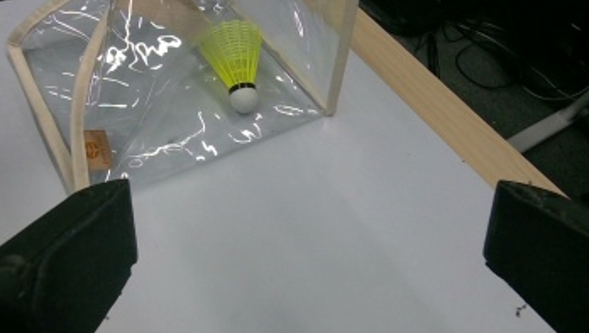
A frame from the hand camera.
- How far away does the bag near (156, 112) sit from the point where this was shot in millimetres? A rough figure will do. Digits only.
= 339
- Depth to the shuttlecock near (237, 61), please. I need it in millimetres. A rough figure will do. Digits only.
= 348
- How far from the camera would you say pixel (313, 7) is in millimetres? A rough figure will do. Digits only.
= 328
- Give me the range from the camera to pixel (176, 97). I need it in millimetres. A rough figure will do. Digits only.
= 353
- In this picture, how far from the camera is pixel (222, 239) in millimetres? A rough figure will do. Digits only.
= 286
